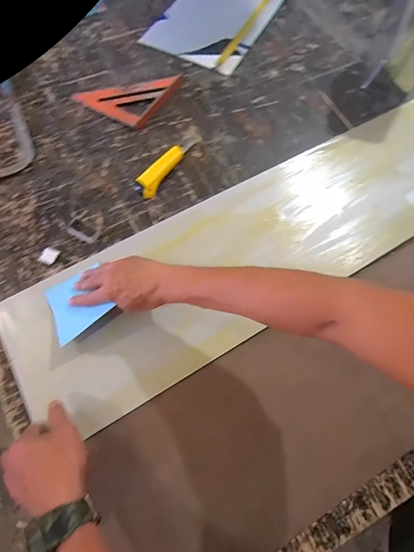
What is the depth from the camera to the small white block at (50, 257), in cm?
56.6
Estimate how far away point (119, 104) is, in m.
0.708
